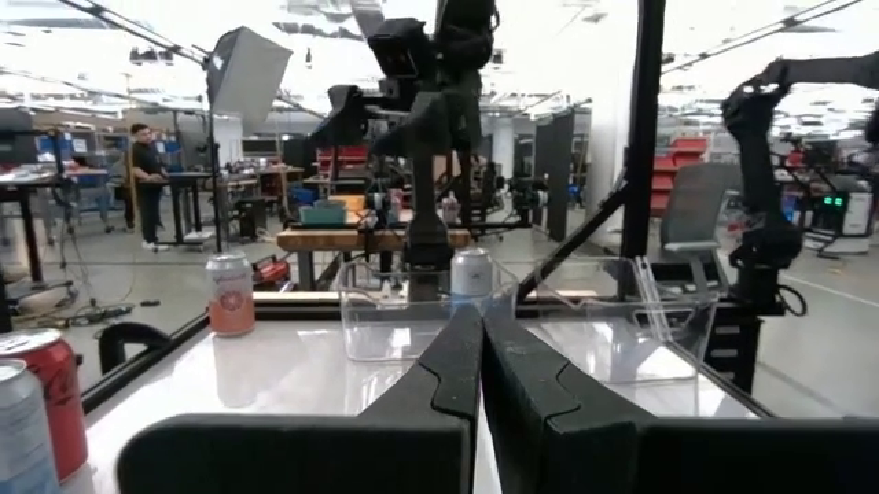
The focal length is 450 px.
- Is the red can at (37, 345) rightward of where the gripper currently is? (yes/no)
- No.
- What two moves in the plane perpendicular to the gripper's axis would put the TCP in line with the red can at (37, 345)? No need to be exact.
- It's 34cm to the left and 14cm down.
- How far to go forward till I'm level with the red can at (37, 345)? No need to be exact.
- About 21cm along the axis.
